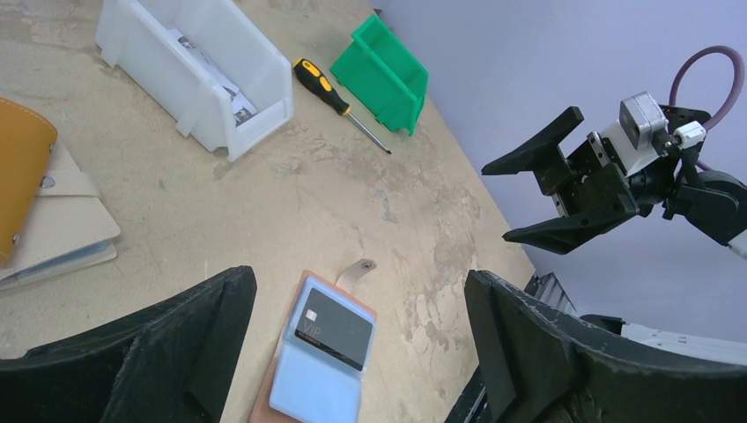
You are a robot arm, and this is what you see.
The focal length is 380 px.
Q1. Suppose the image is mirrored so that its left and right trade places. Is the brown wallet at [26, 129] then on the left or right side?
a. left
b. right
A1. b

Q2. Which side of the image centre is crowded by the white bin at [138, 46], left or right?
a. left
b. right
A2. a

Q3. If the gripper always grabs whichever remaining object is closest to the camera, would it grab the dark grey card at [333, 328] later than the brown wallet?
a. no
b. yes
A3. b

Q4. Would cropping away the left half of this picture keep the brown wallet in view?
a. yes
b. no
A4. b

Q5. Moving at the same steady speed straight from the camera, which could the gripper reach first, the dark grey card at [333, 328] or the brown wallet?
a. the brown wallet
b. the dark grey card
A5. a

